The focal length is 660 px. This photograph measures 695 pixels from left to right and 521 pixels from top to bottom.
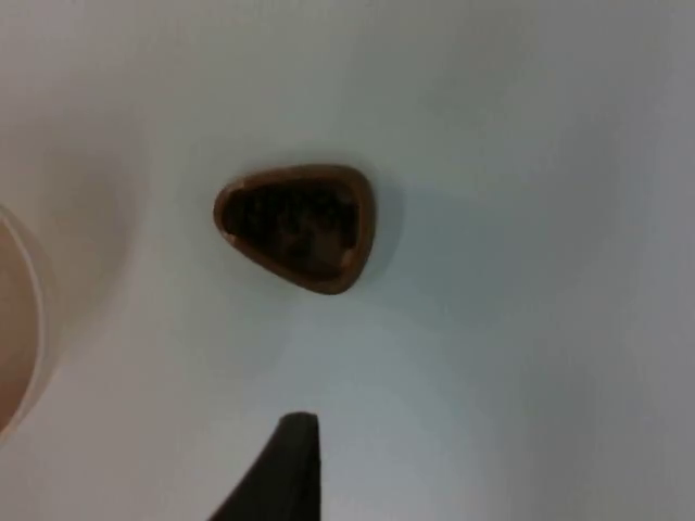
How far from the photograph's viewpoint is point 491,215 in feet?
1.291

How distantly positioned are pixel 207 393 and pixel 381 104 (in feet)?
0.675

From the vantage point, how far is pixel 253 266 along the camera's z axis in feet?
1.332

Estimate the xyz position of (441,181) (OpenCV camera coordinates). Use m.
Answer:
(0.057, -0.059, 0.396)

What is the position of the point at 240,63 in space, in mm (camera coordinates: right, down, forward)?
(-65, -133, 408)

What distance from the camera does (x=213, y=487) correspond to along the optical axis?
407 mm

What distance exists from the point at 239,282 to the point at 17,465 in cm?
18.1

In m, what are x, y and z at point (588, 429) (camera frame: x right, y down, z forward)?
(0.140, 0.087, 0.387)

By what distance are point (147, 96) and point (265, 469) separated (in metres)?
0.365

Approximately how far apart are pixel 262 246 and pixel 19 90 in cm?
18.8

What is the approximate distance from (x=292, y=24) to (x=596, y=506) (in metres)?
0.338

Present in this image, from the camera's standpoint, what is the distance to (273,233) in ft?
1.285

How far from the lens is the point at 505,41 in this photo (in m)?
0.394

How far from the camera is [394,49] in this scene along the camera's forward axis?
1.312ft

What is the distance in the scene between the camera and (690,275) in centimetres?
38.3

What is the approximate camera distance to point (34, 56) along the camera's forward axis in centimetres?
42.0

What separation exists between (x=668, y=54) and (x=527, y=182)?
0.355ft

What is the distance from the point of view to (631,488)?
0.385 metres
